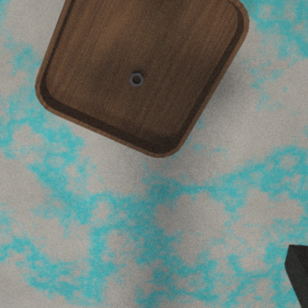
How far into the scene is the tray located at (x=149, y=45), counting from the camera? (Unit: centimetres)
27.3 cm.
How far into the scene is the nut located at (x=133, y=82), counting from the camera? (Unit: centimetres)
28.1 cm.
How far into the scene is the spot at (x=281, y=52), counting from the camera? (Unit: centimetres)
28.1 cm.
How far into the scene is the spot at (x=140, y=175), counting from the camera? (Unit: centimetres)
32.2 cm.
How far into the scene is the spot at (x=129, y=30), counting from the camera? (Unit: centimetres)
26.8 cm.
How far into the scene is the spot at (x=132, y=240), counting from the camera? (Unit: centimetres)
35.1 cm.
